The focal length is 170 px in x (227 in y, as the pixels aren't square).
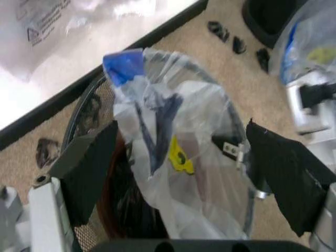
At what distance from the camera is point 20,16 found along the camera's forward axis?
264 millimetres

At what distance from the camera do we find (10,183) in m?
0.431

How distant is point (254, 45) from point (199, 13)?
24.6 cm

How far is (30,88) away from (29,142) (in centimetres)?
12.8

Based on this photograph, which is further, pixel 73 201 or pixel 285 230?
pixel 285 230

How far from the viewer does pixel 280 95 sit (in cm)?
64.2

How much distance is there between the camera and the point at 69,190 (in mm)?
75

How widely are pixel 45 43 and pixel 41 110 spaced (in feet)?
0.676

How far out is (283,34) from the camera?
596 millimetres

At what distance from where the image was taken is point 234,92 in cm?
62.7

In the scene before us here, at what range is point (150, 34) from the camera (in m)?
0.591

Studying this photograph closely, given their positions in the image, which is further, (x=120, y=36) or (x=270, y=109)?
(x=270, y=109)

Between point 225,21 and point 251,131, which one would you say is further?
point 225,21

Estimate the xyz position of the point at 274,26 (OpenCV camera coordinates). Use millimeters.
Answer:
(403, -284, 645)

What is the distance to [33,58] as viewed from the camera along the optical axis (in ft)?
1.014

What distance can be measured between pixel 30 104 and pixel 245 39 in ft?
2.523

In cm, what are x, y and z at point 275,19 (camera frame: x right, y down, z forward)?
(40.0, -29.8, 63.3)
